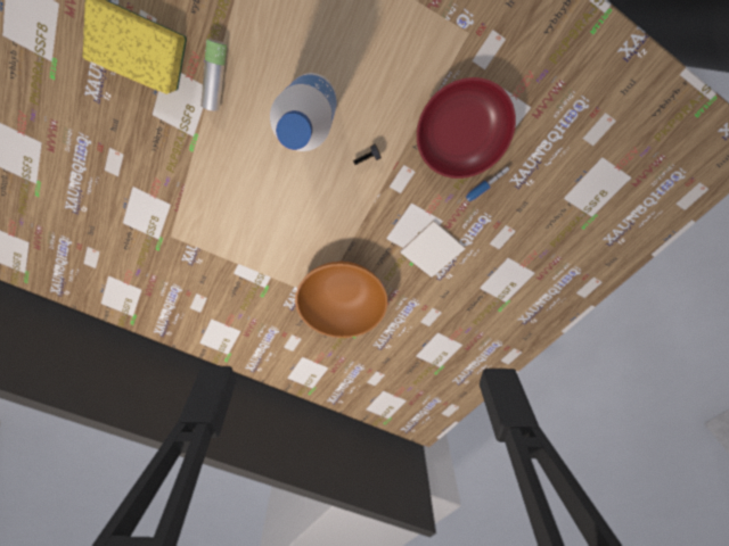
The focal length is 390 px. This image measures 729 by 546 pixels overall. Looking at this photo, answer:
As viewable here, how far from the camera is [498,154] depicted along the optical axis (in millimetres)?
473

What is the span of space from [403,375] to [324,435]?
195 mm

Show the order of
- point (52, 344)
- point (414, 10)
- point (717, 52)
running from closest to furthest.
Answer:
1. point (414, 10)
2. point (717, 52)
3. point (52, 344)

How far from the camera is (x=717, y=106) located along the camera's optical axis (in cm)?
46.9

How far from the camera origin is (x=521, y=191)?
0.522 meters

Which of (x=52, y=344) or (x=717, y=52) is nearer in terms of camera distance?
(x=717, y=52)

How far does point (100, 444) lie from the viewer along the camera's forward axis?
1.929 meters

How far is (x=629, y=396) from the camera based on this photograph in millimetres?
1722

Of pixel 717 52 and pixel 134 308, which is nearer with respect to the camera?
pixel 717 52

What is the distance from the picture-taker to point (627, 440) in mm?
1891

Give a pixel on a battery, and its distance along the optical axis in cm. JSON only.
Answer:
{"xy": [213, 74], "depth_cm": 42.2}

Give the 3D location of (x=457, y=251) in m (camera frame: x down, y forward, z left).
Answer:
(-0.030, 0.564, -0.130)

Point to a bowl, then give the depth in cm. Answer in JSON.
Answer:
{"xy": [466, 127], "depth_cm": 47.3}

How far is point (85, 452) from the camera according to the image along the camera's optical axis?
6.454 feet

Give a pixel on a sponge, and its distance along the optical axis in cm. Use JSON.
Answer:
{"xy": [132, 46], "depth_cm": 39.7}

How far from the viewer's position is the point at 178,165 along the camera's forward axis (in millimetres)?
497

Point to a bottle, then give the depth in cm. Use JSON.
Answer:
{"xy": [304, 113], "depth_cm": 33.9}

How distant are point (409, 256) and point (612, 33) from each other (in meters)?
0.332

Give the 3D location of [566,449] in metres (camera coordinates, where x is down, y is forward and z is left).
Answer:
(0.846, 1.932, -0.963)

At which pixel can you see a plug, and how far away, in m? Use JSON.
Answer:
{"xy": [484, 185], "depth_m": 0.505}

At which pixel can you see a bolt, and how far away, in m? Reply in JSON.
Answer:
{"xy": [369, 155], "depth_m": 0.481}

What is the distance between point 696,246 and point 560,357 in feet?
1.912

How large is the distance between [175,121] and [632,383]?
1.914 metres
